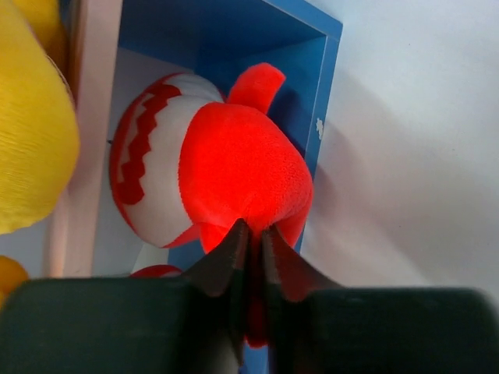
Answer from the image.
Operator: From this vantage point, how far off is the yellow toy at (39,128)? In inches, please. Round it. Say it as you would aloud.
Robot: Four inches
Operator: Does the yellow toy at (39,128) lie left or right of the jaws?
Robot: Left
